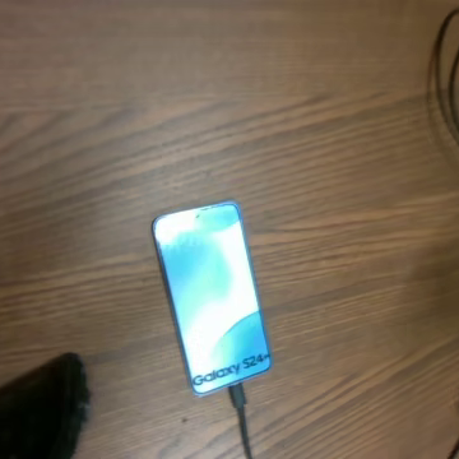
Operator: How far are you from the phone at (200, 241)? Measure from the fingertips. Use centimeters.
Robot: 27.1 centimeters
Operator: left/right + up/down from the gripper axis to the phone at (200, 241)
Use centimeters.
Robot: 7.2 centimeters left, 9.3 centimeters down
